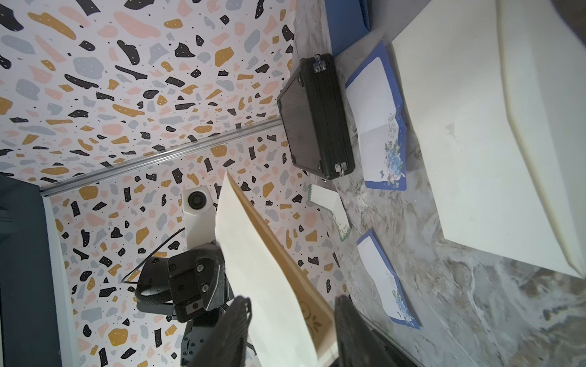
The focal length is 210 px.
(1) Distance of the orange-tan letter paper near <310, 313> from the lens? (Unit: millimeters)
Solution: 110 millimeters.
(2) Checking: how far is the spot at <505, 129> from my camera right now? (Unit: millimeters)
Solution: 163 millimeters.
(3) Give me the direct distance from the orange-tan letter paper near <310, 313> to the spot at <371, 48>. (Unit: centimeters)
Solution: 29.8 centimeters.
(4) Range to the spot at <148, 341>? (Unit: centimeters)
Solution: 74.6 centimeters.
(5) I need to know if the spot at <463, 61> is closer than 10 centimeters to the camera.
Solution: No.
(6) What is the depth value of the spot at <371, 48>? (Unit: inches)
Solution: 11.0 inches.
